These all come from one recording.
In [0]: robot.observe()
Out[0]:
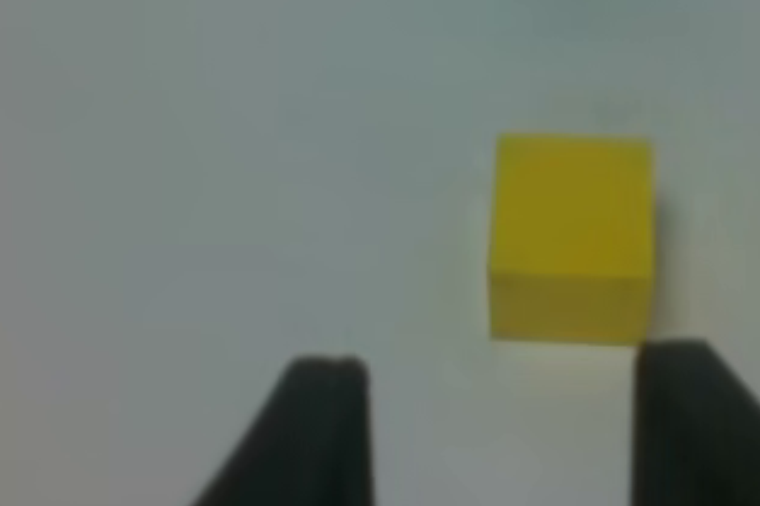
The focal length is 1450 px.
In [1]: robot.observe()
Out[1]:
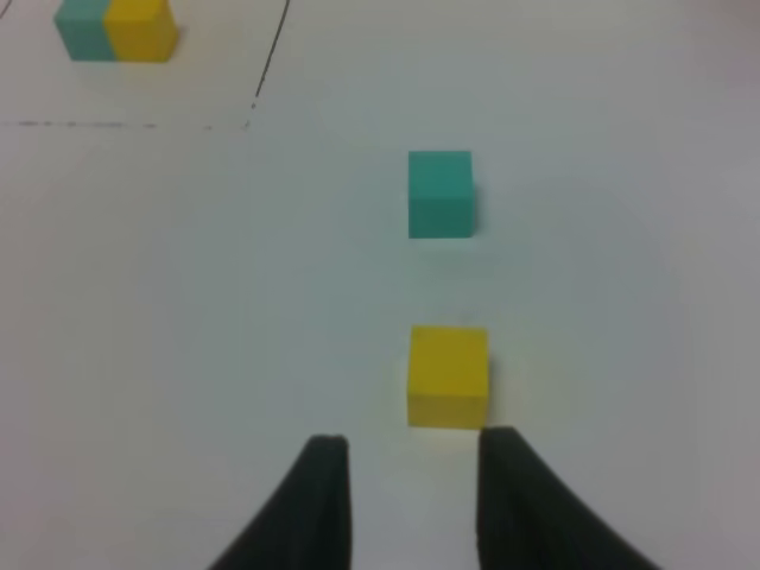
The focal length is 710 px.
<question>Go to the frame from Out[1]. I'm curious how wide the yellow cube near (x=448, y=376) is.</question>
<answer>39mm.</answer>
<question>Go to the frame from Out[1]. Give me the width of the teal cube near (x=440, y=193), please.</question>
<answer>38mm.</answer>
